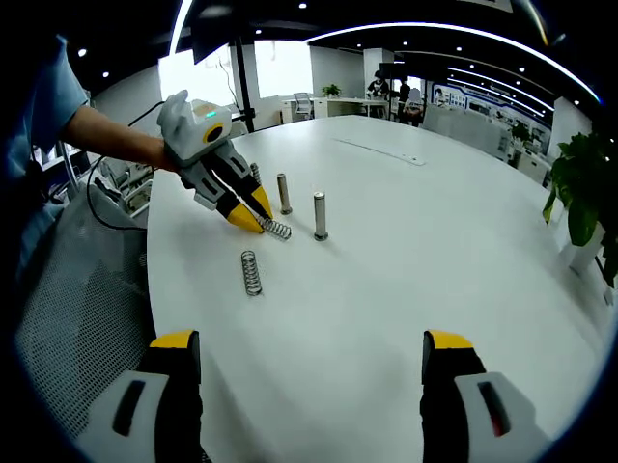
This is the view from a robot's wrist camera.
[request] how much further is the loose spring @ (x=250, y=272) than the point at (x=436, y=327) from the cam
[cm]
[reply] 5.0 cm
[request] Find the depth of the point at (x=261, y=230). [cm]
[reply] 25.3 cm
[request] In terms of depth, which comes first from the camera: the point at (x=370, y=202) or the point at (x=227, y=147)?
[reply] The point at (x=227, y=147)
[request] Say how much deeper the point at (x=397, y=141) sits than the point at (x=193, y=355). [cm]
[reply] 51.2 cm
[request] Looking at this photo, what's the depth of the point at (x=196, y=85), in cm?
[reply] 272.5 cm
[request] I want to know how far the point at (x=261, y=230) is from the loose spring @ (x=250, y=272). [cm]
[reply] 7.4 cm
